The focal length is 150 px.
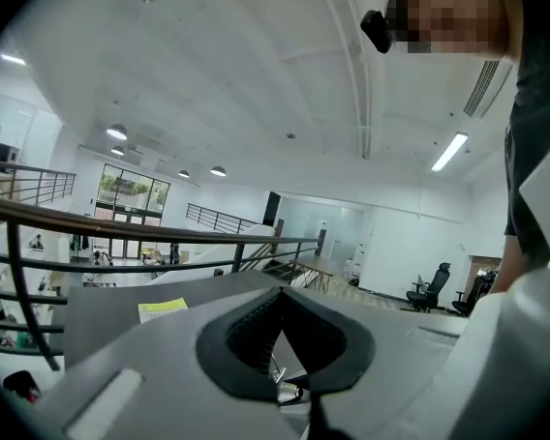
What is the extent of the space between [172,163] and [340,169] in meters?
6.408

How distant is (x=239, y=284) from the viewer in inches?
35.77

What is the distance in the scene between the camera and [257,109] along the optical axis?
2.911 metres

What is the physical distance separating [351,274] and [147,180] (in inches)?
332.08

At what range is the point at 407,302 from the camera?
2.717 meters

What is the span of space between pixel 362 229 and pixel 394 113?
12.278 ft

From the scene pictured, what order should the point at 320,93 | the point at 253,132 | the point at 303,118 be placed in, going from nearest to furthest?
the point at 320,93, the point at 303,118, the point at 253,132

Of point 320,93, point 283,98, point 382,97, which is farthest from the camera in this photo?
point 283,98

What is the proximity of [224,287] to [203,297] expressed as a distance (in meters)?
0.169

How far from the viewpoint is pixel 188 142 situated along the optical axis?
4.689 m

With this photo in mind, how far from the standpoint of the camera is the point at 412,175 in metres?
2.713

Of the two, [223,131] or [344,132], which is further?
[223,131]

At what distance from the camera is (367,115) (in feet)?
6.419

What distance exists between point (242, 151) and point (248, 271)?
5.134 m

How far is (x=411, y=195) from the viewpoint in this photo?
2734 millimetres

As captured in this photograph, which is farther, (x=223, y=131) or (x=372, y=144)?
(x=223, y=131)

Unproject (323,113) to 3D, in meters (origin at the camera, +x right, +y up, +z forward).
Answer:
(1.008, 2.240, 2.561)

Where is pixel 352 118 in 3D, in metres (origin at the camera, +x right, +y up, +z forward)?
(1.588, 2.100, 2.410)

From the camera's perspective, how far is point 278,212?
6.245 m

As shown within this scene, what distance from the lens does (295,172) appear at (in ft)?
14.528

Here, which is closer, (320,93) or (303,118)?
(320,93)

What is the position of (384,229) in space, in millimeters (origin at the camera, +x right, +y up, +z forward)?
(2738, -252, 3115)

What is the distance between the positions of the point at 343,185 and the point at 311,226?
2.307 metres
